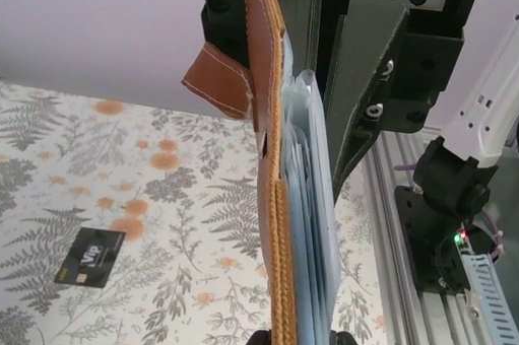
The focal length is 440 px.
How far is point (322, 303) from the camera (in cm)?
7.4
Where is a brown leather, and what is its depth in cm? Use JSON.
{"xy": [241, 90], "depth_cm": 16.9}
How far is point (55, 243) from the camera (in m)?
0.503
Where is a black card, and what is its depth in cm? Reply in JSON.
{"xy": [88, 263], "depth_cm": 49.0}
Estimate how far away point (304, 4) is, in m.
0.144
